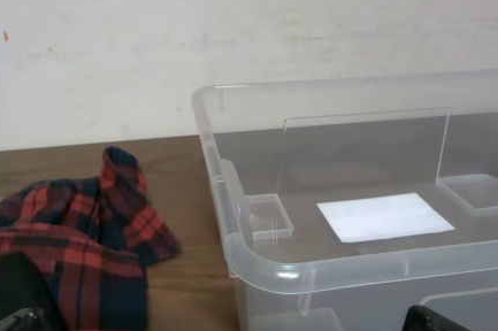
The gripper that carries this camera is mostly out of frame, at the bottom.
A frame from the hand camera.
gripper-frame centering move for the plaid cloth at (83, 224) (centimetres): 11.9 left; 9.9 down
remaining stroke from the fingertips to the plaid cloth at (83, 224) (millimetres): 218
